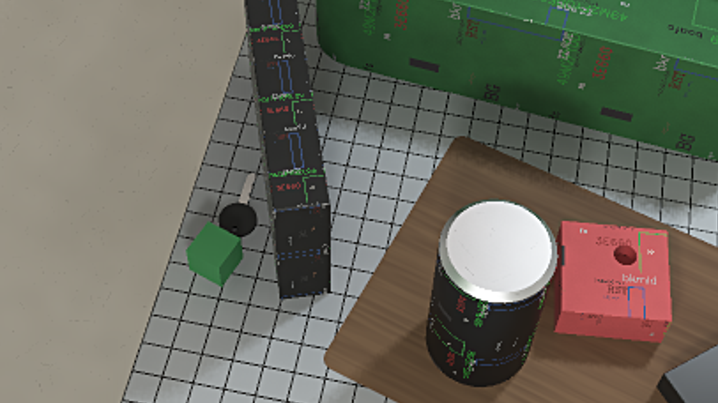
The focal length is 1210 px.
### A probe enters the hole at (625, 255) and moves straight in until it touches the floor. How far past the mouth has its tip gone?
1.2 cm

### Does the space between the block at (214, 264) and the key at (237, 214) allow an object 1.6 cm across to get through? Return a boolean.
False

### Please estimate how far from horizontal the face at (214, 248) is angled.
0°

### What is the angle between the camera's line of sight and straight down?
32°

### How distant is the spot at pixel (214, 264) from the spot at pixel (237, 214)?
5.6 cm

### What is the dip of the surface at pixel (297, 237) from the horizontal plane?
90°

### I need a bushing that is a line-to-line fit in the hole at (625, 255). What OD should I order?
1.5 cm

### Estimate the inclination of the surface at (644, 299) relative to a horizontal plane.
0°

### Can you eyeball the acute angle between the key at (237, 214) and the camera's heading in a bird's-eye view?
7°

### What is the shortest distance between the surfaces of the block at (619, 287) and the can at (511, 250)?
1.7 cm

